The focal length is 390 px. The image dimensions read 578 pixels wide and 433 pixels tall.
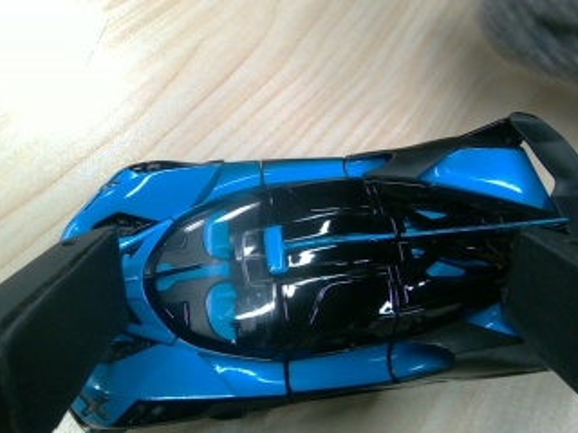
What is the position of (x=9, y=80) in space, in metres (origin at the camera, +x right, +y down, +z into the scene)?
(-0.110, -0.054, 0.148)

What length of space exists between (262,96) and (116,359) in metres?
0.111

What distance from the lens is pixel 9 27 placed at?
16.1cm

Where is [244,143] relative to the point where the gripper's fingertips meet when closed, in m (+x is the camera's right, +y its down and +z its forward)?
(-0.022, -0.033, 0.031)

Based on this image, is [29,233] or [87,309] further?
[29,233]

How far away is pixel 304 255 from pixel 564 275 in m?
0.048

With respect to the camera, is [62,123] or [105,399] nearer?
[105,399]

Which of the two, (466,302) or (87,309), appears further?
(466,302)

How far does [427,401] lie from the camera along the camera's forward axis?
4.28 inches

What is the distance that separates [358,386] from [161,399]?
0.139 ft

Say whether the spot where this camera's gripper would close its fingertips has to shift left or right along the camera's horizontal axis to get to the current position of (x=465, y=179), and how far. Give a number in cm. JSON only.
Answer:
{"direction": "right", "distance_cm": 4.2}

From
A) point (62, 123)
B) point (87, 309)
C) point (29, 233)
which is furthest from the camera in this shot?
point (62, 123)

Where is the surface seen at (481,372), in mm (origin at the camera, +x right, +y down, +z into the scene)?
(43, 35, 90)

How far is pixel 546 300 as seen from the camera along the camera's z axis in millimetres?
75

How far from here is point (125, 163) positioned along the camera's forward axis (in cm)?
13.5

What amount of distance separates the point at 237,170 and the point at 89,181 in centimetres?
5.9

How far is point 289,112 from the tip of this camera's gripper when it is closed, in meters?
0.061

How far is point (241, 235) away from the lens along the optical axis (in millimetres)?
94

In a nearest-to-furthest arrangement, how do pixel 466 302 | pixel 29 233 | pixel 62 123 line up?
1. pixel 466 302
2. pixel 29 233
3. pixel 62 123

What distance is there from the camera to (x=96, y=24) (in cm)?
16.7

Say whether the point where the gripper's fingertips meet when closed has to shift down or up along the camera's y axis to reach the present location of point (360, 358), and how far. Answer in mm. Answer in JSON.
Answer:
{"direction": "down", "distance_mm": 25}

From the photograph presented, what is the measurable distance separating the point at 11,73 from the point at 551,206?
0.193 metres

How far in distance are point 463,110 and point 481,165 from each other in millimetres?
60

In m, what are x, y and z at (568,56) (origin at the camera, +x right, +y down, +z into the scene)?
(0.093, -0.054, 0.134)

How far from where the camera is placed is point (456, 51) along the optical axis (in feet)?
0.579

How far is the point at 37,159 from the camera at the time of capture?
0.133 metres

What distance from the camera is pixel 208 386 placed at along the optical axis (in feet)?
0.270
